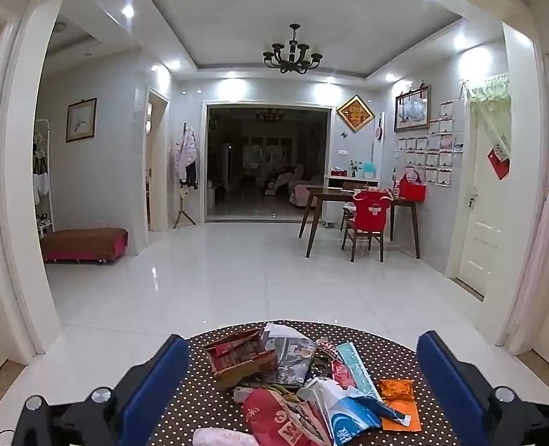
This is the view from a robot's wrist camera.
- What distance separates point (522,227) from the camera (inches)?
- Around 49.5 inches.
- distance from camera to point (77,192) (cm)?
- Around 299.1 centimeters.
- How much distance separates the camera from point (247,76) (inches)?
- Looks like 171.9 inches.
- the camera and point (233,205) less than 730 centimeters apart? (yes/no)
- yes
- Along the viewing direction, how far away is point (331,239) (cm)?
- Somewhere near 402.9 centimeters.
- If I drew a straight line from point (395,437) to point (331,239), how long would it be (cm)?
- Around 382.3 centimeters.
